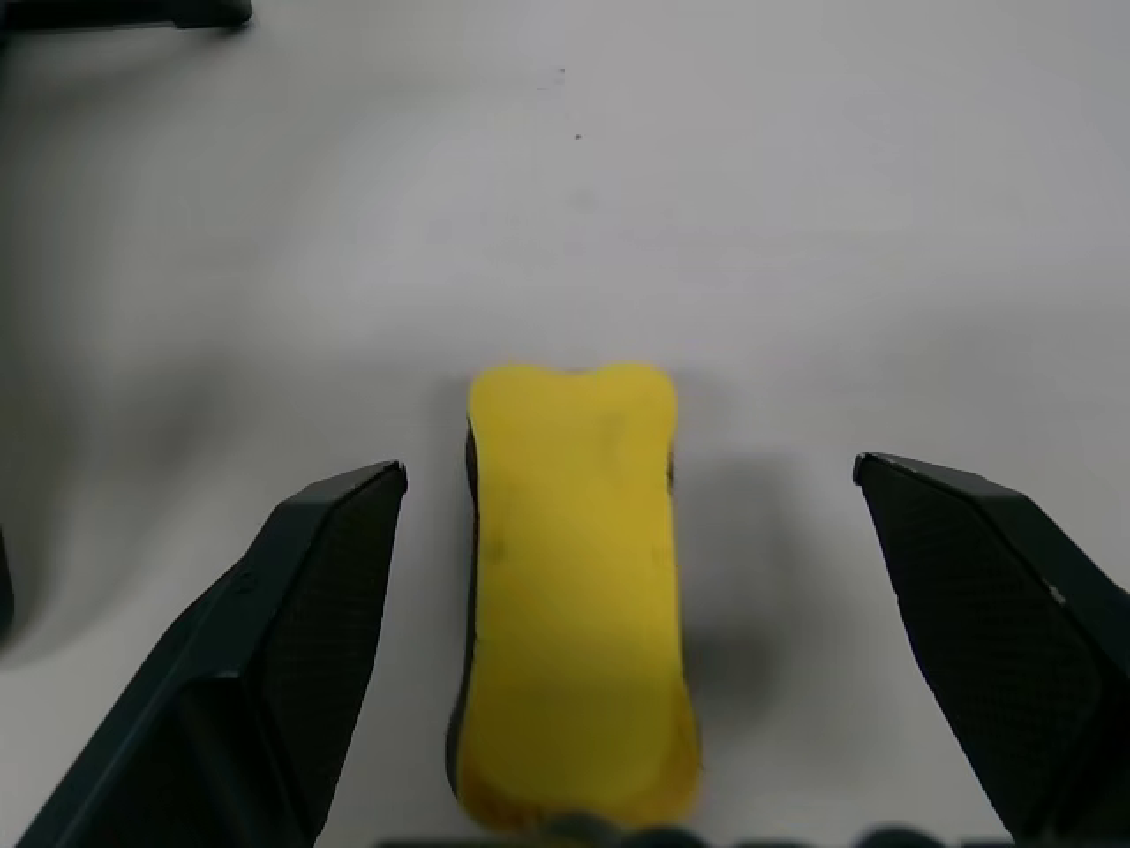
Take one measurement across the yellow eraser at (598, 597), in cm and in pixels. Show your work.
Real span ≈ 2.9 cm
Edge pixels: (469, 599), (676, 596)
Span in the image = sqrt((676 - 469)^2 + (599 - 596)^2) = 207 px
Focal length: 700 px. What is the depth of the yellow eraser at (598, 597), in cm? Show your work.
Distance from the camera = focal length * real span / span in the image = 700 * 2.9 / 207 = 9.8 cm
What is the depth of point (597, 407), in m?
0.113
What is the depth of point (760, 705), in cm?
10.4
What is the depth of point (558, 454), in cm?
10.8
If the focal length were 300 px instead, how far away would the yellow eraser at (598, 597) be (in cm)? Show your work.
Distance from the camera = focal length * real span / span in the image = 300 * 2.9 / 207 = 4.2 cm
